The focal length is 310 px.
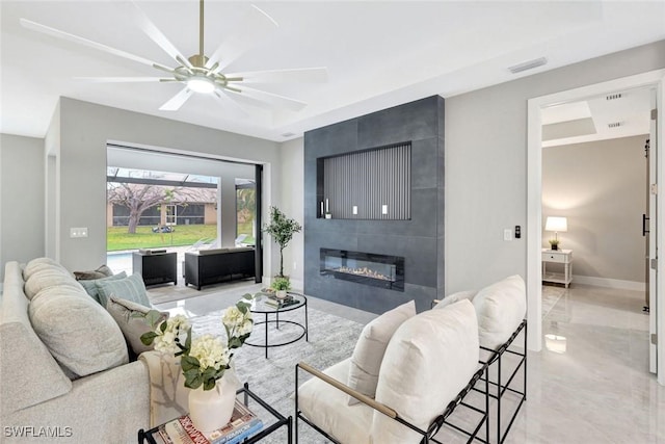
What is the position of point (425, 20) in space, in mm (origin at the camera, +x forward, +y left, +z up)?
(2740, -831, 1801)

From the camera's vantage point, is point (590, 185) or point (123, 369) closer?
point (123, 369)

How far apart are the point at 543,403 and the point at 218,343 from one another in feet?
7.96

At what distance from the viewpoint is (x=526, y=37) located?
2.69 meters

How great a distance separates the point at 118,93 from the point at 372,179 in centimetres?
345

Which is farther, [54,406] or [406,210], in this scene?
[406,210]

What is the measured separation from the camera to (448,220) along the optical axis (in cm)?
384

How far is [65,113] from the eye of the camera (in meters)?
3.79

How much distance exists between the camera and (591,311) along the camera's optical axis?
14.4ft

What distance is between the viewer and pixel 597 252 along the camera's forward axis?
19.4 feet

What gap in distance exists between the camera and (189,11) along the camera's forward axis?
8.42ft

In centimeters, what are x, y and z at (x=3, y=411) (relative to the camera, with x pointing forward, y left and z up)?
(119, 128, -74)

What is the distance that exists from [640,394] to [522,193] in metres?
1.90

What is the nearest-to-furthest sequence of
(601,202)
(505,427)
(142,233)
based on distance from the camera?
(505,427) < (601,202) < (142,233)

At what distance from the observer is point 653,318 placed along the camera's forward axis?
8.86 feet

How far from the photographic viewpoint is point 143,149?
4.59 meters

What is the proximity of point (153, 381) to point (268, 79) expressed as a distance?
213 cm

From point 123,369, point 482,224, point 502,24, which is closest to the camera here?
point 123,369

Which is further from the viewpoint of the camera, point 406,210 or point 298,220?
point 298,220

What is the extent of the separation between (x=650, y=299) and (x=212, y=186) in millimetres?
8204

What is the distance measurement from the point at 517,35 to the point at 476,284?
2546 millimetres

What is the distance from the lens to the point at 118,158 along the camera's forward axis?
6.43m

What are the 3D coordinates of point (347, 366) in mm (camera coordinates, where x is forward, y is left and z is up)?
(1887, -93, -889)
